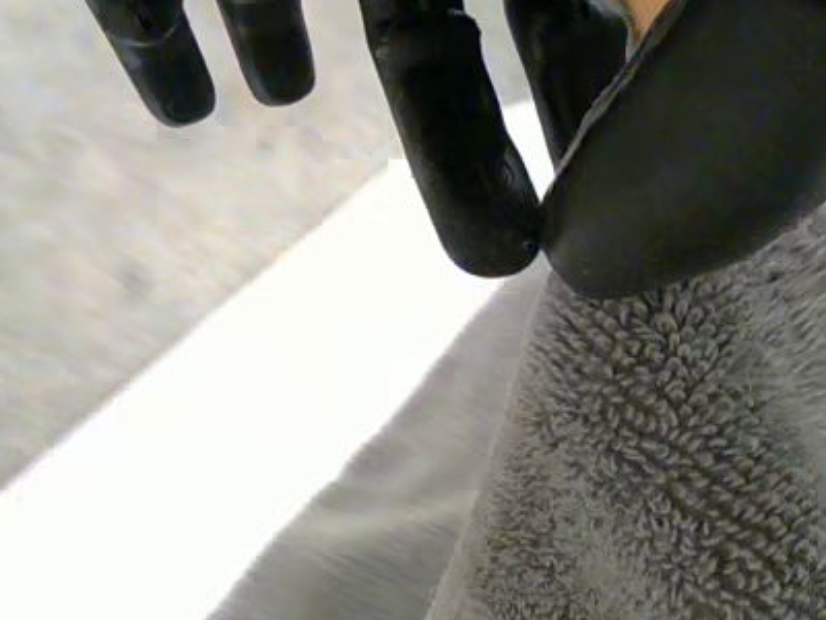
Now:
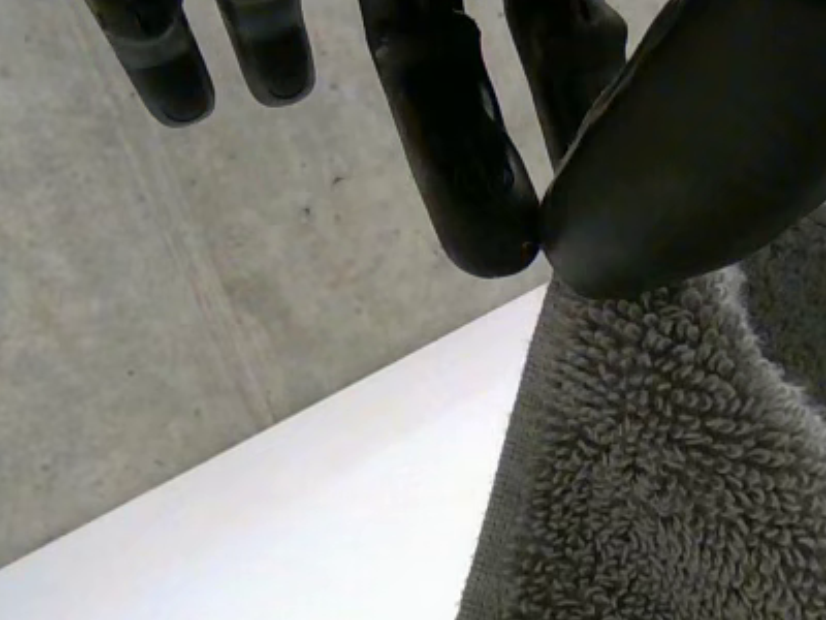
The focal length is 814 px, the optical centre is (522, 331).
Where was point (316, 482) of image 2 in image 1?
[18, 565]
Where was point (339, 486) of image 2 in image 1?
[40, 564]
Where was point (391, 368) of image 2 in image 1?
[101, 414]
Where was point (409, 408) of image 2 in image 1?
[115, 455]
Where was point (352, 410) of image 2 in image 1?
[59, 472]
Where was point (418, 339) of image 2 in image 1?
[127, 375]
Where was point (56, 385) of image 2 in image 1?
out of view
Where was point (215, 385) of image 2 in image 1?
out of view
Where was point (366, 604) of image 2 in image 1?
out of view
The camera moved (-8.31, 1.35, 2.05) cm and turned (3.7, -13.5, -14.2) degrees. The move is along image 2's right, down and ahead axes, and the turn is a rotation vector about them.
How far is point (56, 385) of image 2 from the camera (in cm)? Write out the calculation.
Match in image 1: out of view, so can't triangulate
Depth by eye ≈ 57.5 cm
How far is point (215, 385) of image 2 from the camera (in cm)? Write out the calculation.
Match in image 1: out of view, so can't triangulate
Depth by eye ≈ 64.3 cm
